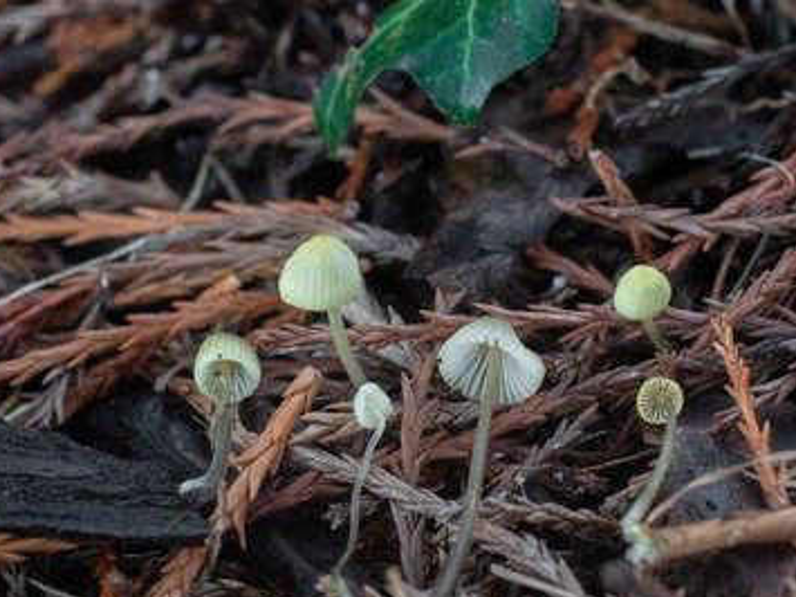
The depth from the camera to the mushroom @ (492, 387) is 6 in.
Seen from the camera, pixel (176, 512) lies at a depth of 6 in.
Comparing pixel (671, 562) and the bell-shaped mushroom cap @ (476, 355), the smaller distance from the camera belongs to pixel (671, 562).
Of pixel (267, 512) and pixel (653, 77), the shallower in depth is pixel (267, 512).
